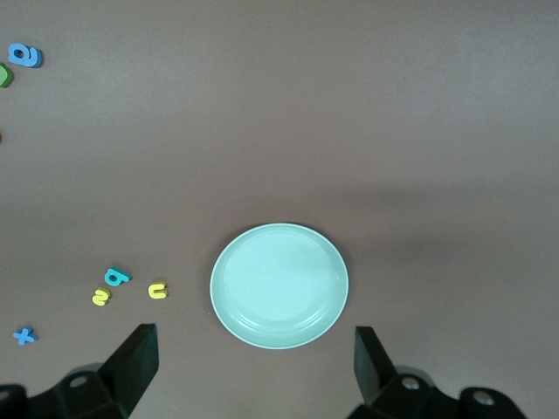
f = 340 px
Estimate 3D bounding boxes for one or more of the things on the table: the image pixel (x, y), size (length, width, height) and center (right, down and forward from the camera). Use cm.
- turquoise plate: [280, 285]; [19.4, 19.0, 2.0]; [0.0, 11.5, 49.8] cm

